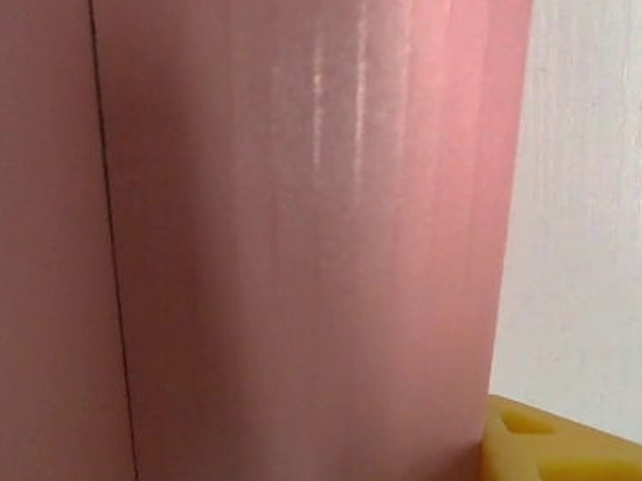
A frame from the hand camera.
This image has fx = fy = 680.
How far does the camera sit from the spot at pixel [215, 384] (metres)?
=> 0.065m.
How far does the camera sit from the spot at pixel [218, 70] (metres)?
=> 0.053m.
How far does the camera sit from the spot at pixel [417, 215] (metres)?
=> 0.061m.
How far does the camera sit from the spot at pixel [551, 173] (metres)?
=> 0.164m.
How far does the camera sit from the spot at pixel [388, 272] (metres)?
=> 0.062m.
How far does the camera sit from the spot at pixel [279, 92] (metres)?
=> 0.054m.
